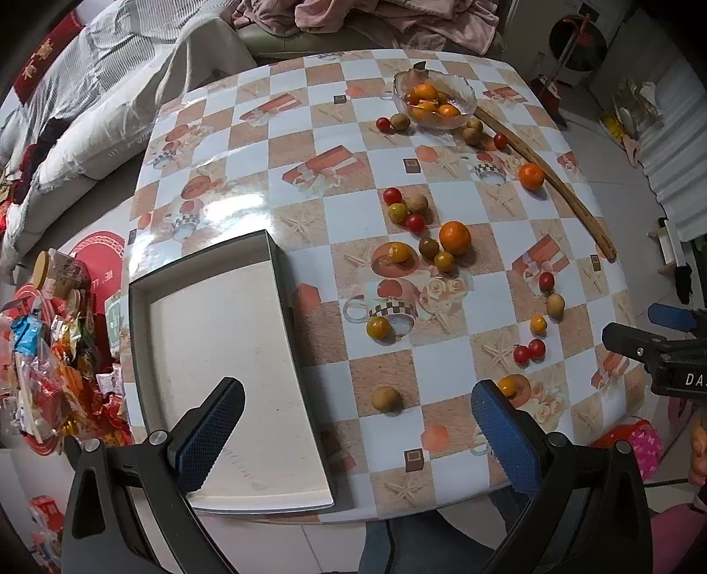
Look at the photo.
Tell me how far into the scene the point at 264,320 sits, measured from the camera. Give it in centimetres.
28.3 cm
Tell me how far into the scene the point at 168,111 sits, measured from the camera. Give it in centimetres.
36.4 cm
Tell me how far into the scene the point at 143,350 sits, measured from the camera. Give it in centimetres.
26.7 cm
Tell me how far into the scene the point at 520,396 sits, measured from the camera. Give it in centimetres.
26.3 cm
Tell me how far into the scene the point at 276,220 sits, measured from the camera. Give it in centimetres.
30.9 cm
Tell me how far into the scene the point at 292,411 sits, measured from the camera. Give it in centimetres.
26.3 cm
